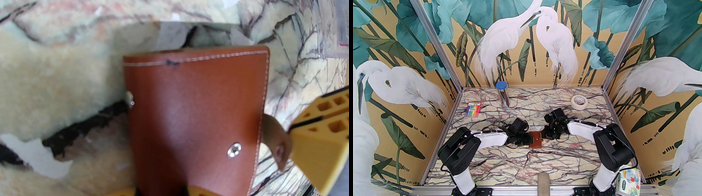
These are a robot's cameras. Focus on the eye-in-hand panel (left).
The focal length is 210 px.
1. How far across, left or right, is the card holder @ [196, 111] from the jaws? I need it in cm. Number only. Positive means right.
+1.8
